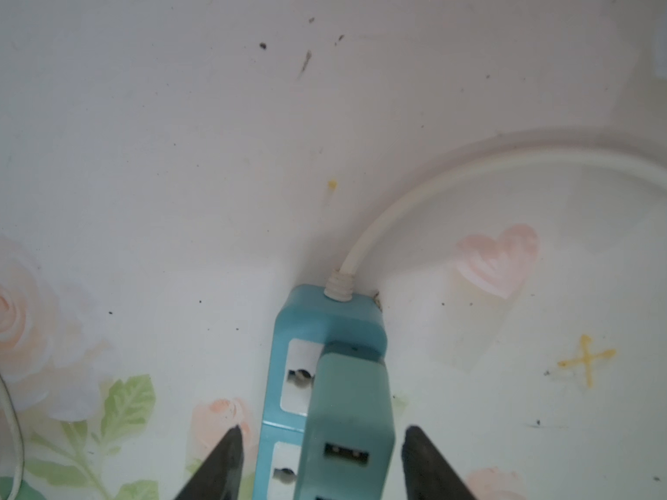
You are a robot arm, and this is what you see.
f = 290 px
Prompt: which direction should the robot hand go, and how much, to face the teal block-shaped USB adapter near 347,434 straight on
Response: Right 6 millimetres; up 13 millimetres

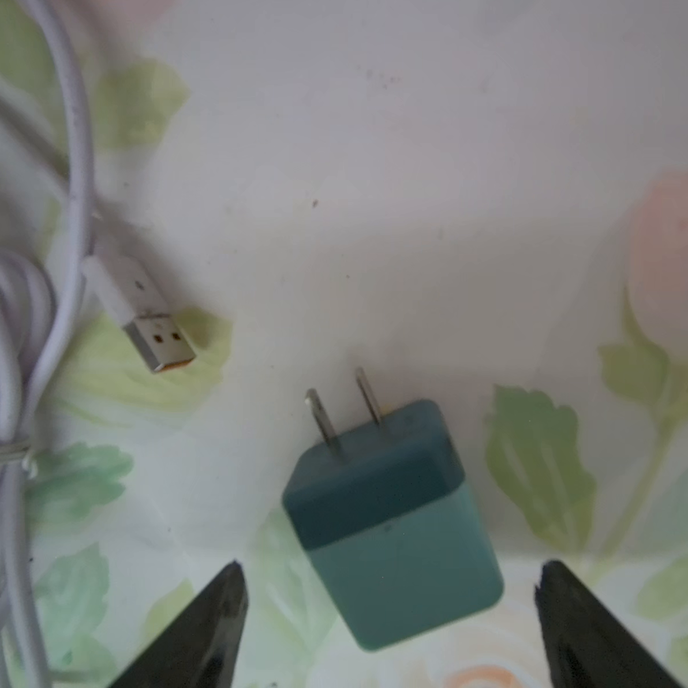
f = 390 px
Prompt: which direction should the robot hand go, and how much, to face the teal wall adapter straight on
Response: Left 1 millimetre; up 14 millimetres

